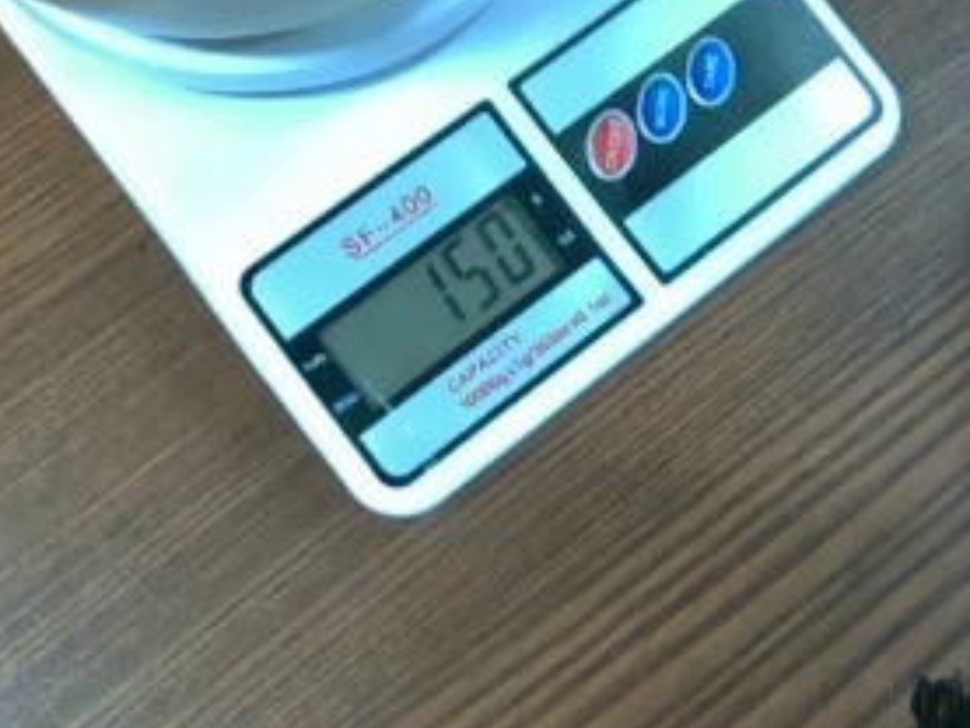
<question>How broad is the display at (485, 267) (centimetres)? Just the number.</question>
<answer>2.0</answer>
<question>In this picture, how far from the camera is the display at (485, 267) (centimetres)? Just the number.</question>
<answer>24.3</answer>
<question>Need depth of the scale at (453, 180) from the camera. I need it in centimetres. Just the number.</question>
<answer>24.3</answer>
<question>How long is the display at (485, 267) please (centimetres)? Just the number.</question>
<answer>5.1</answer>
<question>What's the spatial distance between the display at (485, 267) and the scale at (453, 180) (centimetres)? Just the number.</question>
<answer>2.0</answer>
